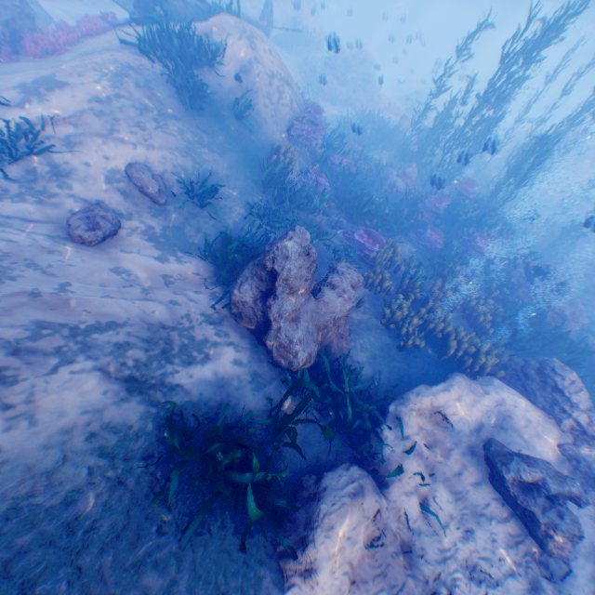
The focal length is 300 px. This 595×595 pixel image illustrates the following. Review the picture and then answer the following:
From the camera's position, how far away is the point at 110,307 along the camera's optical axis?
16.5ft

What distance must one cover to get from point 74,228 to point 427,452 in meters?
8.37

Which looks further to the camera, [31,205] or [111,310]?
[31,205]

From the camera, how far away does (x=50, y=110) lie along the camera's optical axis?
24.4ft

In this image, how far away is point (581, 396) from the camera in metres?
6.84

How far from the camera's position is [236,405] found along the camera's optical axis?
4930mm

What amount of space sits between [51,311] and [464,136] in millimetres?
16536

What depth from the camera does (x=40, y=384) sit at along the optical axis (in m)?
3.49

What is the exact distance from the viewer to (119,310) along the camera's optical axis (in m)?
5.10

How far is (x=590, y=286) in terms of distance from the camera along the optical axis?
15836mm

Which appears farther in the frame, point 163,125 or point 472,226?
point 472,226

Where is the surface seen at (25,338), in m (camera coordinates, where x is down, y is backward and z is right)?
(0.53, -3.82, -3.49)

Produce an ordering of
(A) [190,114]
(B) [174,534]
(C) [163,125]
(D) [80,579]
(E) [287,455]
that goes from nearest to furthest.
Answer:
1. (D) [80,579]
2. (B) [174,534]
3. (E) [287,455]
4. (C) [163,125]
5. (A) [190,114]

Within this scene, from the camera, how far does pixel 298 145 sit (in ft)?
40.5

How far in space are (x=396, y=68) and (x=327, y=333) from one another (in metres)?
96.4

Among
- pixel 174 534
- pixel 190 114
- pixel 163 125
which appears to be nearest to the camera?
pixel 174 534

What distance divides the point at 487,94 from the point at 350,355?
13.0 m

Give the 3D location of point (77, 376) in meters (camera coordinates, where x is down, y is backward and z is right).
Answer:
(1.02, -3.81, -2.82)

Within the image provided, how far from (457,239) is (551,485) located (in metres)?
9.50

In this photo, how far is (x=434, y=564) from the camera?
14.6 feet

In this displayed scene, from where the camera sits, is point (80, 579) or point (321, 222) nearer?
point (80, 579)

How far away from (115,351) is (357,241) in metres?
7.74

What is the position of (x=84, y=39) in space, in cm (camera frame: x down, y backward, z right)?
(-1031, -1189, -853)
